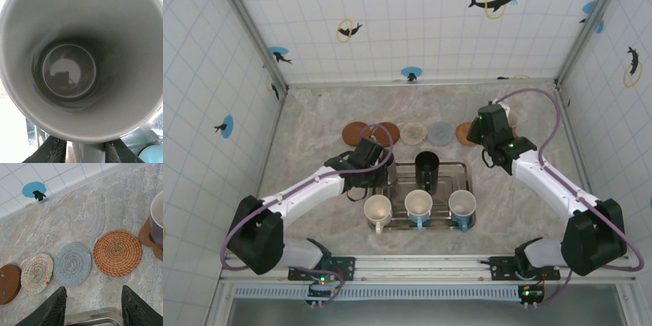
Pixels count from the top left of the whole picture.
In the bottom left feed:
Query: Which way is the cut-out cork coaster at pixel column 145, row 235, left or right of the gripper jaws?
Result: Right
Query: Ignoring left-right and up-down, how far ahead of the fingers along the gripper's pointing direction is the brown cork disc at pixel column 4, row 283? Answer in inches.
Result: ~8.2 in
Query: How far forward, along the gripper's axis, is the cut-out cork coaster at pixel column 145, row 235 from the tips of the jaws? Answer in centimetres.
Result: ~19.5 cm
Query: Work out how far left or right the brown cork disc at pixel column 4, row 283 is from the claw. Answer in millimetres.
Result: 243 mm to the left
